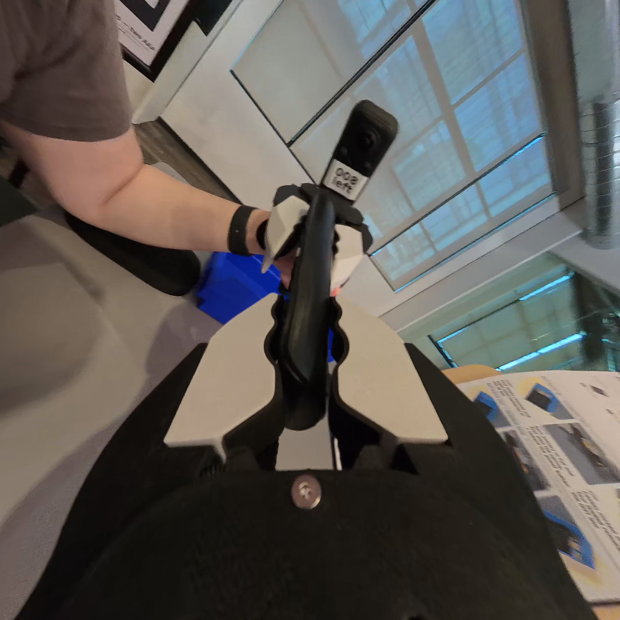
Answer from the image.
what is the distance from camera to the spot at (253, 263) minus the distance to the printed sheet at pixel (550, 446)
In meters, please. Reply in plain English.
The spot at (253, 263) is farther by 0.22m.
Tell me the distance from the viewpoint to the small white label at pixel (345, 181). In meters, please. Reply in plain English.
Roughly 0.27m from the viewpoint.
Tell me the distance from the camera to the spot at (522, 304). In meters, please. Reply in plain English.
Close to 3.97m.
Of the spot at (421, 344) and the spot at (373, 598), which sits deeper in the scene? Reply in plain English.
The farther one is the spot at (421, 344).
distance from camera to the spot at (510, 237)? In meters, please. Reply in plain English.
I'd say 3.21m.
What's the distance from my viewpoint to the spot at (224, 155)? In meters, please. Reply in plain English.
Roughly 2.54m.
